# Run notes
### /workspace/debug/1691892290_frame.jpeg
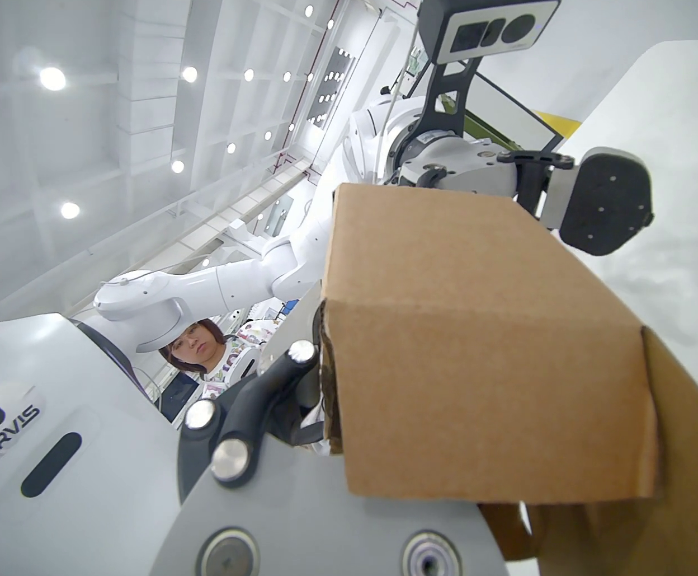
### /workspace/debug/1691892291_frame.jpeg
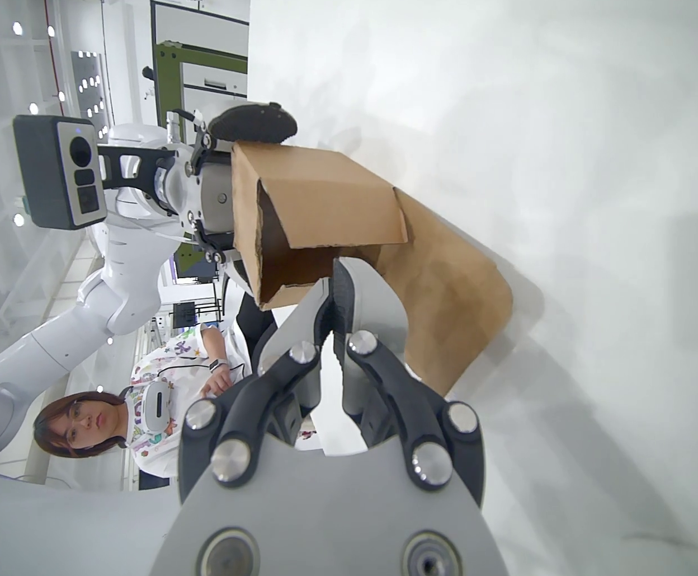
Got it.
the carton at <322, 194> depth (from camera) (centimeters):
13
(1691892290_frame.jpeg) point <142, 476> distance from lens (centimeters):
32
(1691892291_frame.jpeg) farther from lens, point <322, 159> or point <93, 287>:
point <93, 287>
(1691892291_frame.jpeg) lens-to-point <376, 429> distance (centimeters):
8
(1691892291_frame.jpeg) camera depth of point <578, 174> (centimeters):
8
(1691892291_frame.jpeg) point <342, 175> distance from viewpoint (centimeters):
15
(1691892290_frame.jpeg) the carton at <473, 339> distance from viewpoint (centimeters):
6
